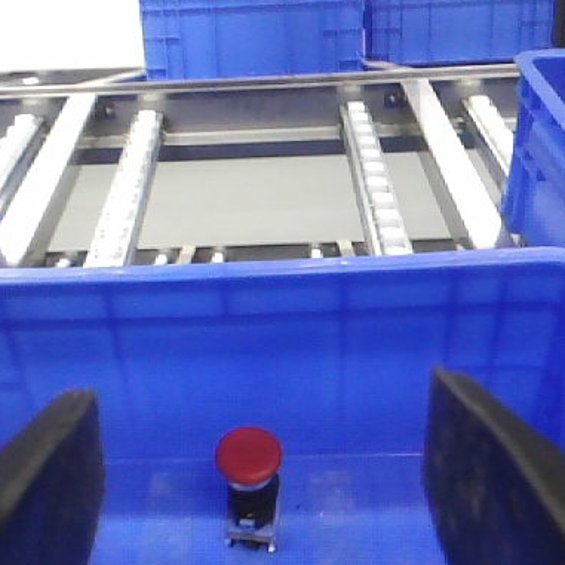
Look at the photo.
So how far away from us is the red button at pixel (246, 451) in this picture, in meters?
around 0.420 m
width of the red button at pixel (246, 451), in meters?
around 0.037 m
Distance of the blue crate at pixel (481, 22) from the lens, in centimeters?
around 172.9 cm
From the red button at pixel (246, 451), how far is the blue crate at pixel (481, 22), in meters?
around 1.551 m
